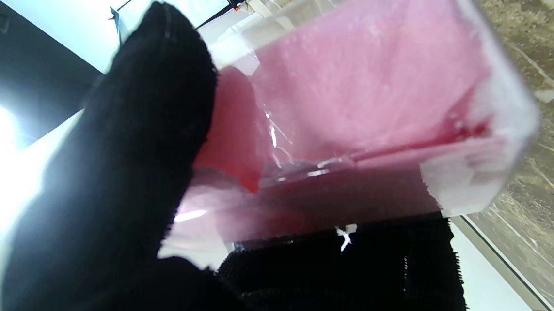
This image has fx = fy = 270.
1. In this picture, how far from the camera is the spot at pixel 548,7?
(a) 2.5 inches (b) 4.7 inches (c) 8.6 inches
(b)
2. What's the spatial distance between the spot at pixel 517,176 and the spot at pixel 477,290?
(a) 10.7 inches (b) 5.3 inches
(a)
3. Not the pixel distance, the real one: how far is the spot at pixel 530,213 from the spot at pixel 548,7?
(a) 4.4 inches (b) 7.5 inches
(b)
